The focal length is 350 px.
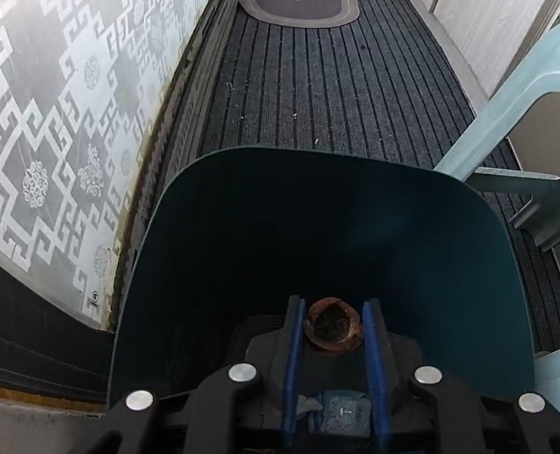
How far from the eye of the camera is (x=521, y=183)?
1.294ft

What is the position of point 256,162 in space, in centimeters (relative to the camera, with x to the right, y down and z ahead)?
(-1.6, -4.1, 22.0)

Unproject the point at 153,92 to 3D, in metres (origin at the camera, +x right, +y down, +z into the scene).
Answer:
(-0.164, -0.166, 0.393)

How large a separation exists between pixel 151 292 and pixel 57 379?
8.7 cm

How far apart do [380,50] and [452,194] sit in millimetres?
729

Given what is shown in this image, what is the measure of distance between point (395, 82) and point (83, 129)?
686 mm

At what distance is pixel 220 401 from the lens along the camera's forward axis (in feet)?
0.229

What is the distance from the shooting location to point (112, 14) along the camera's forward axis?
0.237 metres

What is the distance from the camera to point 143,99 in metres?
0.362

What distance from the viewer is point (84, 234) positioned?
251mm

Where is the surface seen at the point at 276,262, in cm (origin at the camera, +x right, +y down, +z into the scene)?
(-0.4, 3.3, 32.5)

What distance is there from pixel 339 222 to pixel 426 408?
8.16 inches

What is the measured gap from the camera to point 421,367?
76 millimetres

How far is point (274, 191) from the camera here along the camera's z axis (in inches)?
9.52

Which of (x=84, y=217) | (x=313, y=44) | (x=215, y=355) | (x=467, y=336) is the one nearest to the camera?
(x=467, y=336)

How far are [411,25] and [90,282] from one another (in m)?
1.075

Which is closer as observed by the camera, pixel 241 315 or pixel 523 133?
pixel 241 315

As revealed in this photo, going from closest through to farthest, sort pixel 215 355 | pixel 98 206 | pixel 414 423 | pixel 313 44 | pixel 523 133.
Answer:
pixel 414 423 < pixel 98 206 < pixel 215 355 < pixel 523 133 < pixel 313 44

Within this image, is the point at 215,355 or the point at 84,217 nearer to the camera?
the point at 84,217

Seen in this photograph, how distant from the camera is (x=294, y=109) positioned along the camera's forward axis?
64.1 cm

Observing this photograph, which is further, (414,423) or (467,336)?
(467,336)

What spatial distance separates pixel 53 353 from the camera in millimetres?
170

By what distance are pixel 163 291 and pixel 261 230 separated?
10.6 centimetres
